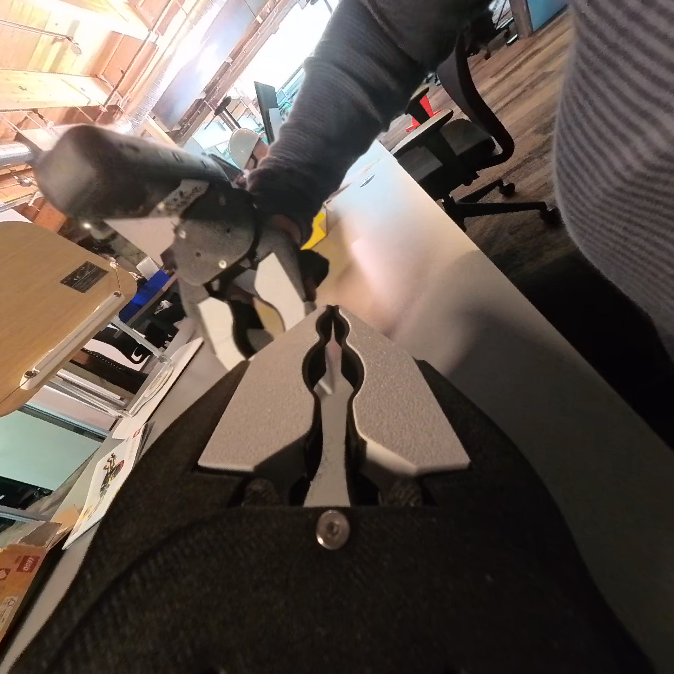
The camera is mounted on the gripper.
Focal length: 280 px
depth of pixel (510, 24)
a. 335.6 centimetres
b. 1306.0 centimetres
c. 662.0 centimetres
a
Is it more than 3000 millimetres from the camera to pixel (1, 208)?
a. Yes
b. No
a
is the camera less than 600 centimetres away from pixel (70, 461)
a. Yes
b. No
a
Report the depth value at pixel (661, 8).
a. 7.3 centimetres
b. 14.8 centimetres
a
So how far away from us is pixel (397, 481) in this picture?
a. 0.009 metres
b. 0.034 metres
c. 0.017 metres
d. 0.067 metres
d
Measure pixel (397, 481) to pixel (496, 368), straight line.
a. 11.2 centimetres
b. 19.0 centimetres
a
